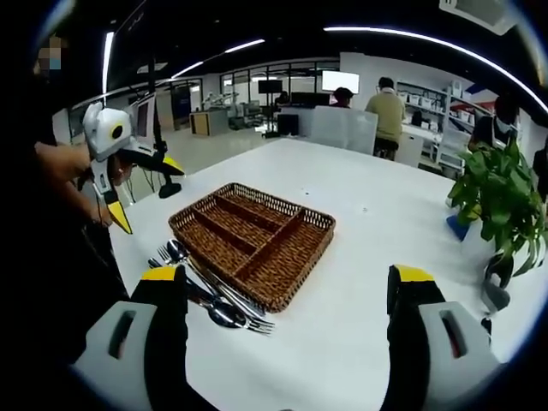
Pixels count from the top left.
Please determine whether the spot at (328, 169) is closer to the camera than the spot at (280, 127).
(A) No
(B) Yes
B

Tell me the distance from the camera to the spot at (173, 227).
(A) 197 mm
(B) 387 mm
B

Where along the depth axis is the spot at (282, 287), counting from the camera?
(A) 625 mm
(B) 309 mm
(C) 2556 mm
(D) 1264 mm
B

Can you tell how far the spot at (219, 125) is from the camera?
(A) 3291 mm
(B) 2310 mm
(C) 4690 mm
C

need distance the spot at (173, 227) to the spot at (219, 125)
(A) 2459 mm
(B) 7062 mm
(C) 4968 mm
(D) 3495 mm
C

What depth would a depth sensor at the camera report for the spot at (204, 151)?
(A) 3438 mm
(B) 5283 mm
A

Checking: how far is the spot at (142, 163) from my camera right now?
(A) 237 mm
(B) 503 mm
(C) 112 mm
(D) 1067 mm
A

